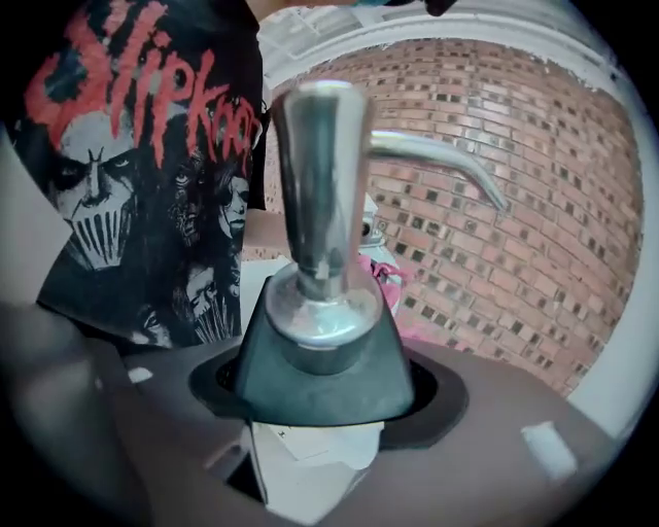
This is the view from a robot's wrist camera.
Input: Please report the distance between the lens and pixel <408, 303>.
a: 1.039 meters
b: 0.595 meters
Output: b
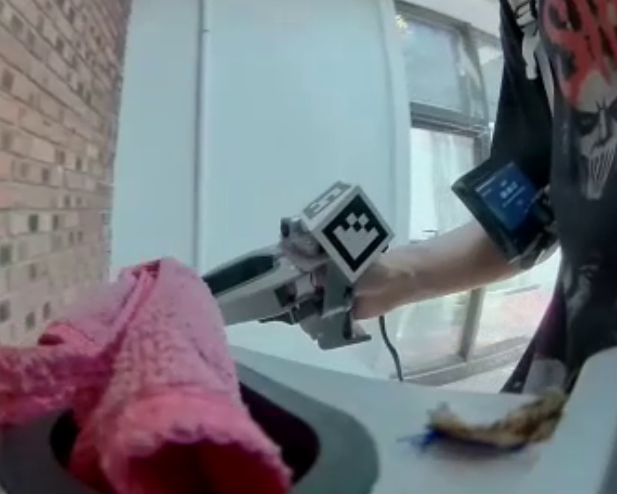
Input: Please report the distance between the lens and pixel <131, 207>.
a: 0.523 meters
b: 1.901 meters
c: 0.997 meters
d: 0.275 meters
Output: c
